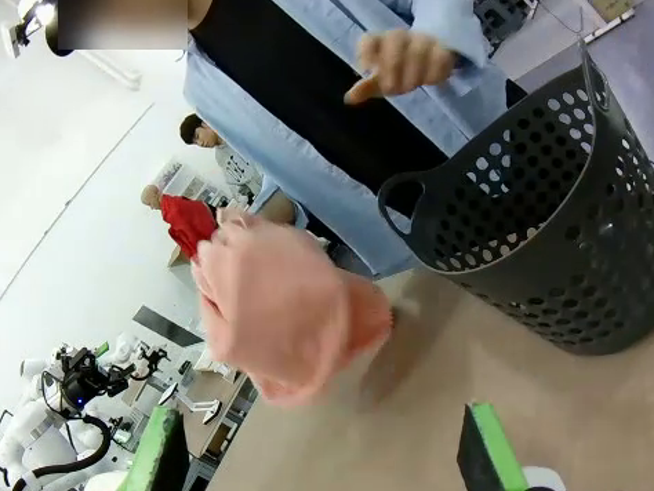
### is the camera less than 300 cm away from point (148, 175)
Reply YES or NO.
NO.

